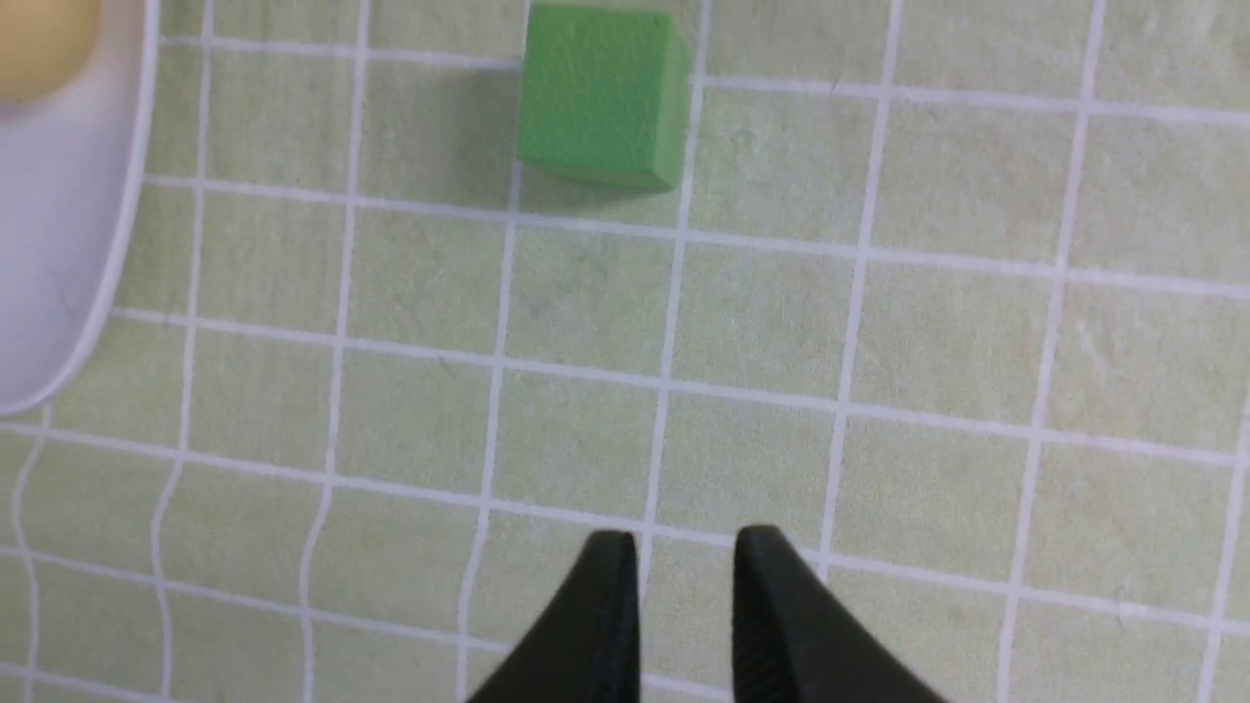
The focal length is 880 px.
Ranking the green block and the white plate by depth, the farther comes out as the white plate.
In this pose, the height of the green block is 35 mm.
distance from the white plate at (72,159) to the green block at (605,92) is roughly 177 mm
